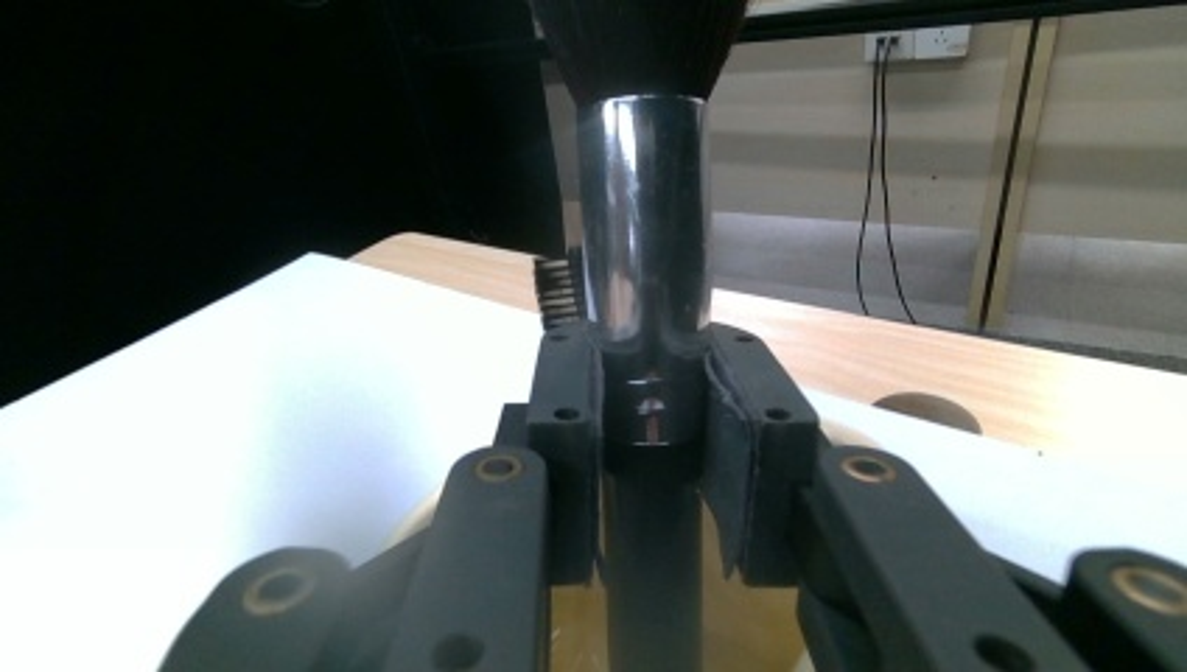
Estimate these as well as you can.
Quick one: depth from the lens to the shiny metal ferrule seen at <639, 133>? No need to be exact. Around 3 inches
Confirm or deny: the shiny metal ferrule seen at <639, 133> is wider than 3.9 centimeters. Nope
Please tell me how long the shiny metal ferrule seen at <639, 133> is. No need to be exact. Around 2 inches
